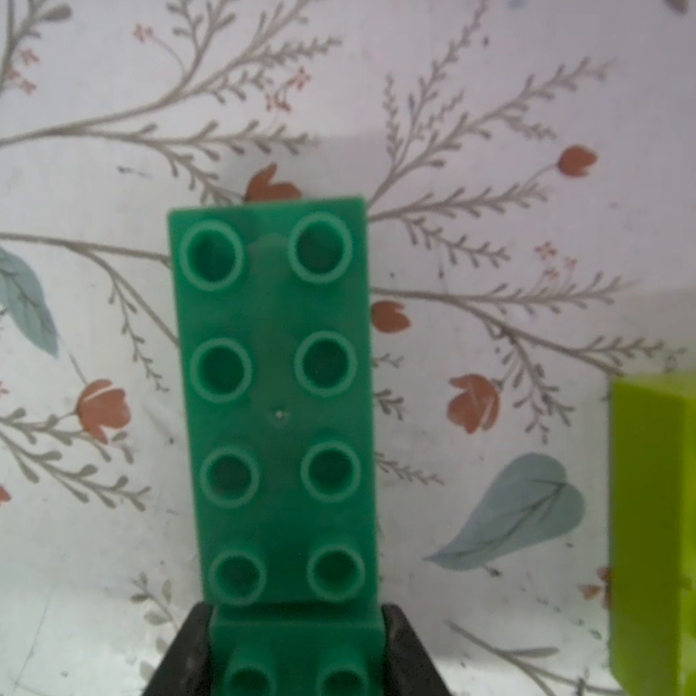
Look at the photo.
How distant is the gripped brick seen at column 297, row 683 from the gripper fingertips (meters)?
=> 0.018 m.
